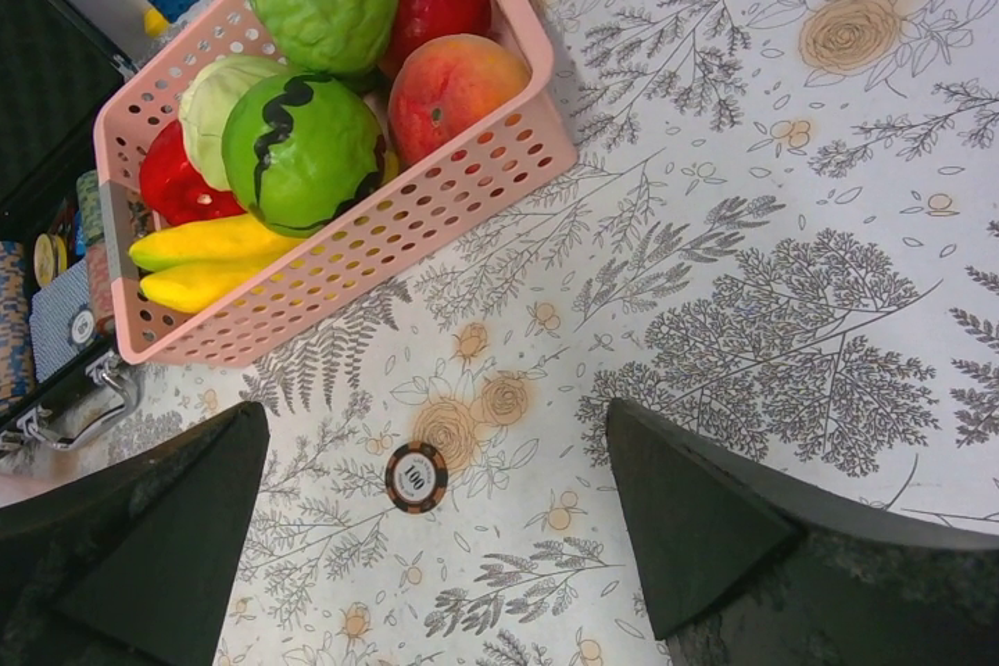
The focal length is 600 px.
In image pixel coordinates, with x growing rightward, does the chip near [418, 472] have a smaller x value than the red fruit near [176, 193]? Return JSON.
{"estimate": "no"}
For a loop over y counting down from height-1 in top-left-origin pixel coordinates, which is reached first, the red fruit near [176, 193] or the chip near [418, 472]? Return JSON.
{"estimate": "the chip"}
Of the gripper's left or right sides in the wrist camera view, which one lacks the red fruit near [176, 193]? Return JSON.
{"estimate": "right"}
